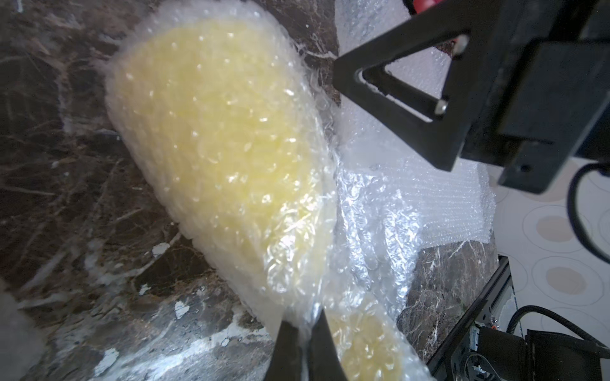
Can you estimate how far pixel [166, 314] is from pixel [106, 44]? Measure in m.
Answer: 0.163 m.
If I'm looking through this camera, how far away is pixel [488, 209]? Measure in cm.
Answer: 48.6 cm.
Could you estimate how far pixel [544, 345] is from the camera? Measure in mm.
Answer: 292 mm.
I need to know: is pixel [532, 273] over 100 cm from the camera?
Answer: No.
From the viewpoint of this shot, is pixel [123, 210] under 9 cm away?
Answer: No.
